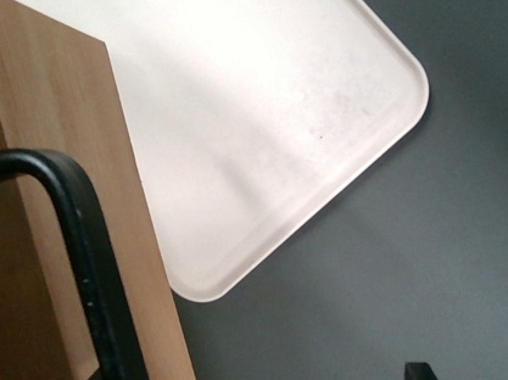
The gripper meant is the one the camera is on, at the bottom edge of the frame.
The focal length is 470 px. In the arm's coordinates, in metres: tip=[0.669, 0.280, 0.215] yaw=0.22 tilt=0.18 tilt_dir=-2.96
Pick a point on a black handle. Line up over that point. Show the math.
Black handle: at (96, 308)
Spot straight below the gripper: (331, 242)
Offset right in the image ≈ -0.035 m
Offset up in the image ≈ 0.032 m (measured parallel to the ground, though from here the point appears below the landing spot)
Image right, in the arm's axes = (cos(yaw), sin(yaw)) = (cos(0.22), sin(0.22)) = (0.976, 0.218)
Image up, in the arm's axes = (-sin(yaw), cos(yaw)) = (-0.218, 0.976)
Move = offset right * image right + offset up * image up = -0.035 * (0.976, 0.218) + 0.032 * (-0.218, 0.976) = (-0.041, 0.024) m
Goal = tip + move = (0.669, 0.280) + (-0.041, 0.024) = (0.628, 0.304) m
Length of the move = sqrt((-0.041)^2 + 0.024^2) = 0.048 m
Already lined up (within 0.02 m)? 0.048 >= 0.02, so no
